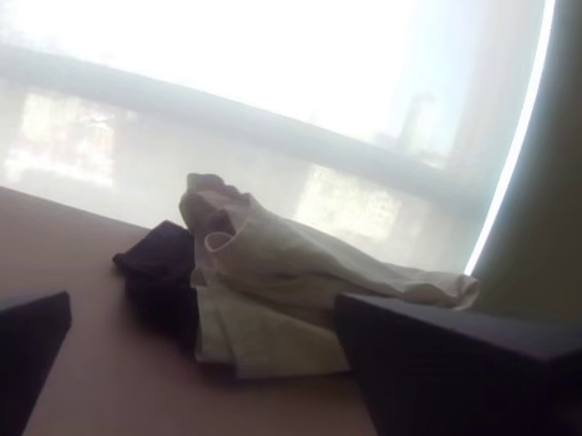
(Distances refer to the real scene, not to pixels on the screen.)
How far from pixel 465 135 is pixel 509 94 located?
131mm

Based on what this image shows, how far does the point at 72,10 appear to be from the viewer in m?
0.541

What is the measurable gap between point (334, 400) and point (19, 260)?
12.56 inches

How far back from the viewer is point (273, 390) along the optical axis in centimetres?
32.8

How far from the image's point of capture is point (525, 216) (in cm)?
75.1

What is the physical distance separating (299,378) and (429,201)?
498 mm

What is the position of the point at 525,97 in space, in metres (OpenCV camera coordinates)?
(0.474, -0.222, 0.732)

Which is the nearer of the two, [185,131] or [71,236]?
[71,236]

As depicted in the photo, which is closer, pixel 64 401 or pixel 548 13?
pixel 64 401

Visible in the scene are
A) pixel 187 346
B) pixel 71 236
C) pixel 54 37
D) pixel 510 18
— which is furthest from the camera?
pixel 510 18

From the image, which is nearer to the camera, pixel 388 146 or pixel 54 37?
pixel 54 37

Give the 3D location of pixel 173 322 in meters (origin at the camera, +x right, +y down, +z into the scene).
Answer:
(-0.097, 0.089, 0.346)

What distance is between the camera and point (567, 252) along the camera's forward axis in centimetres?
66.7

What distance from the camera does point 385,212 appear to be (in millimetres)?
746

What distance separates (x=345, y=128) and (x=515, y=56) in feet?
1.258

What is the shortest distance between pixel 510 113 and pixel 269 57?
18.76 inches

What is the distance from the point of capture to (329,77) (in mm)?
651

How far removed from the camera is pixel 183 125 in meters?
0.633

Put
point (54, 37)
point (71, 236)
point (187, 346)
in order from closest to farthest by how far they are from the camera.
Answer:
point (187, 346) < point (71, 236) < point (54, 37)

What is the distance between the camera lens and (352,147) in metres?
0.696

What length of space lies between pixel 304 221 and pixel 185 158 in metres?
0.223

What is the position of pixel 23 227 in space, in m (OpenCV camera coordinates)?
(-0.297, 0.014, 0.412)

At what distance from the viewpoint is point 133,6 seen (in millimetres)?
559
